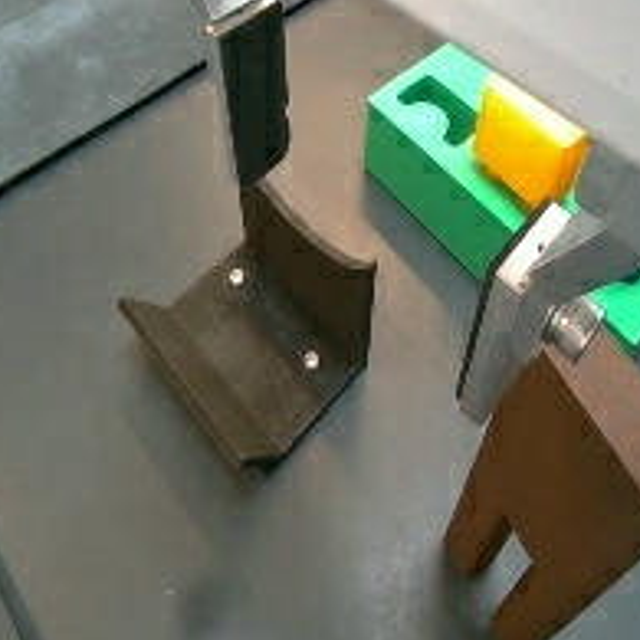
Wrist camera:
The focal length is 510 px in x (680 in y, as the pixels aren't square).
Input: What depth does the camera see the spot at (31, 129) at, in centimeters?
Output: 43.3 cm, roughly.
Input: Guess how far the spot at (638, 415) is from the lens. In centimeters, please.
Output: Roughly 15.2 cm from the viewpoint.
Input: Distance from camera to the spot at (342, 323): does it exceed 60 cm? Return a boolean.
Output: False
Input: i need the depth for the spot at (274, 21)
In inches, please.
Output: The spot at (274, 21) sits about 5.7 in away.
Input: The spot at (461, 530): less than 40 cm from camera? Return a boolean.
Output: True
